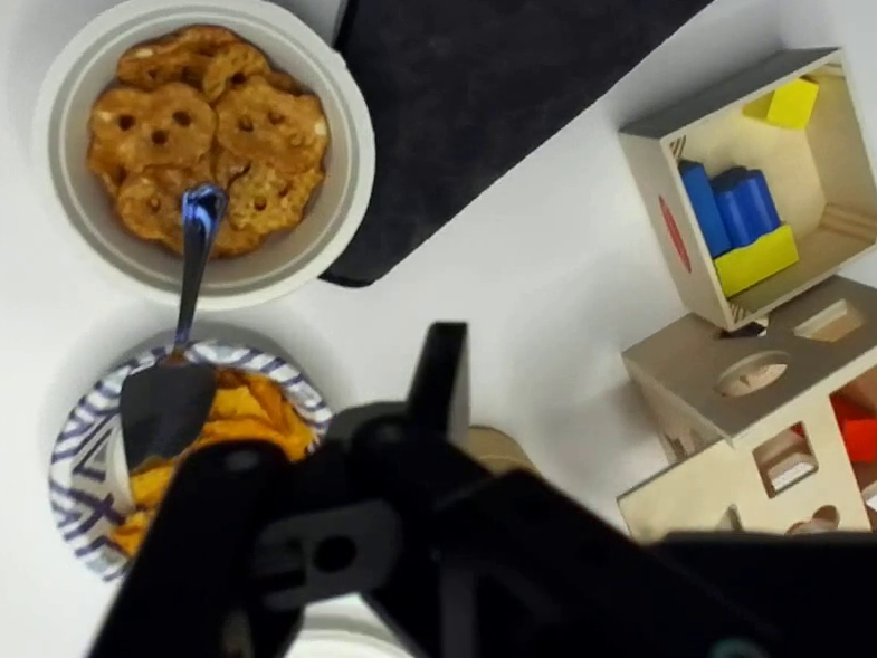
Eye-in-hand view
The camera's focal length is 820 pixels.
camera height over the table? The camera is at 48.5 centimetres.
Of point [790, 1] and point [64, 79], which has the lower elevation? Point [790, 1] is lower.
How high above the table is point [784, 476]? Its height is 11.9 centimetres.
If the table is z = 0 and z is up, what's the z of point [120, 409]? Its height is 3.2 centimetres.
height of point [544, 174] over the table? It's 0.0 centimetres up.
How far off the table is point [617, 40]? Its height is 1.6 centimetres.
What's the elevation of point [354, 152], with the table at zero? Its height is 5.6 centimetres.
